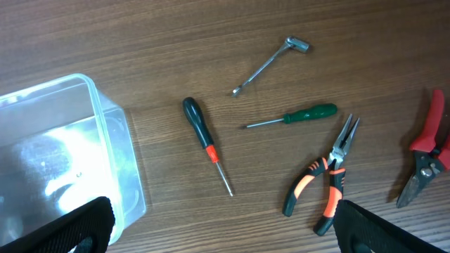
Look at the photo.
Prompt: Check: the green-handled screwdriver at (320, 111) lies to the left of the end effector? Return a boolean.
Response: False

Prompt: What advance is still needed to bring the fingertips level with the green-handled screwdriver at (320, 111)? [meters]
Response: 0.218 m.

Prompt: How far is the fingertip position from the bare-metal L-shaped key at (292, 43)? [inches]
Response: 12.1 in.

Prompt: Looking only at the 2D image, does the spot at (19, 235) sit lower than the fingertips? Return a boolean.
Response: True.

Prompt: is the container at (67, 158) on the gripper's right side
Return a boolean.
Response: False

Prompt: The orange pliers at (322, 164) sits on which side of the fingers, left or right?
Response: Right.

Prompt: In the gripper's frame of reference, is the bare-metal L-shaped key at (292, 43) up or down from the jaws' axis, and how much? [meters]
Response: Up: 0.043 m.

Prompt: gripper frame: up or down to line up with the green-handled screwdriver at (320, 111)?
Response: Down.

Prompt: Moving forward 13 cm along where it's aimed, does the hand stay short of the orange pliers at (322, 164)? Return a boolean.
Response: True

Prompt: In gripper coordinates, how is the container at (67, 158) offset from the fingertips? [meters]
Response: Left: 0.229 m, down: 0.110 m, forward: 0.208 m.

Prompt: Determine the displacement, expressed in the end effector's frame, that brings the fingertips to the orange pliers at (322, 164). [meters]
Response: Right: 0.128 m, down: 0.098 m, forward: 0.178 m.

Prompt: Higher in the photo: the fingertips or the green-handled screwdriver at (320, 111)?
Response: The green-handled screwdriver at (320, 111).

